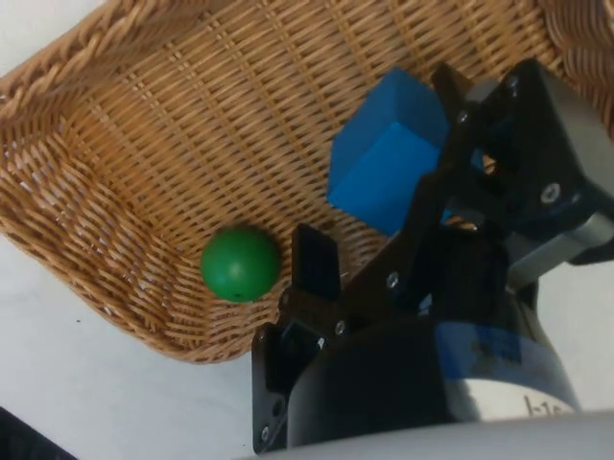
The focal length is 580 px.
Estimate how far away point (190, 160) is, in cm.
31.9
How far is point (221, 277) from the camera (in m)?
0.314
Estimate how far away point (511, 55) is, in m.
0.263
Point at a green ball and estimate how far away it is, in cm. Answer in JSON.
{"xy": [240, 264], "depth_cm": 31.2}
